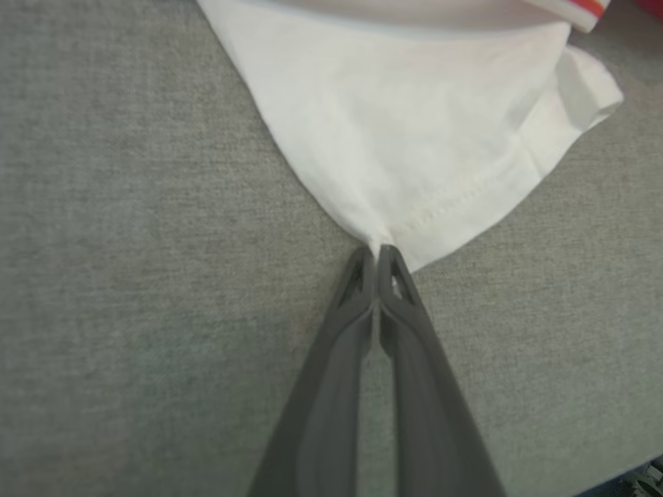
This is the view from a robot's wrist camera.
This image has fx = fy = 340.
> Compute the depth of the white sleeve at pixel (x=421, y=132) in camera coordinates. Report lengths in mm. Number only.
102
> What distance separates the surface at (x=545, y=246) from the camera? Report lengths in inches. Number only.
4.4
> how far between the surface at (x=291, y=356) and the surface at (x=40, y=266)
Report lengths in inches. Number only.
2.5
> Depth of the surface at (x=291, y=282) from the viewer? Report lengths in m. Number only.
0.095
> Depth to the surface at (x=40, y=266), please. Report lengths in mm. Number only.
85
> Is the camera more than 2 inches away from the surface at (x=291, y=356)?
Yes.
